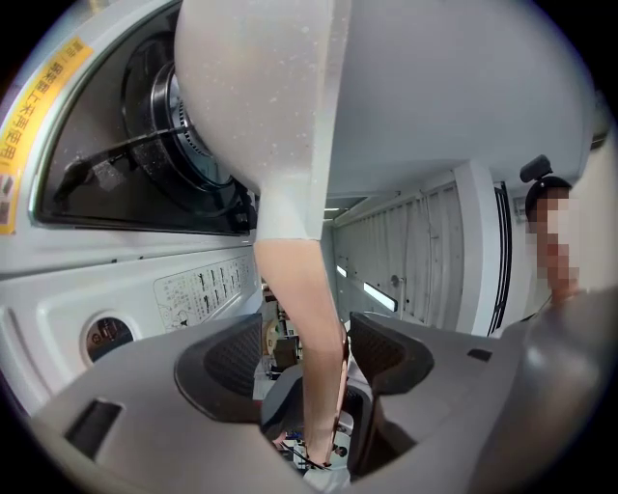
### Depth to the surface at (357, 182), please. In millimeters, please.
1483 mm

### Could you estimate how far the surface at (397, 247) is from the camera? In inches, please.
95 in

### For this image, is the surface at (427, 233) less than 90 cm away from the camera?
no

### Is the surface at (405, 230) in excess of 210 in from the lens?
no

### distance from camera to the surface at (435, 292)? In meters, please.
1.55 m

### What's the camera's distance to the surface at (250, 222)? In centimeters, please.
19 cm

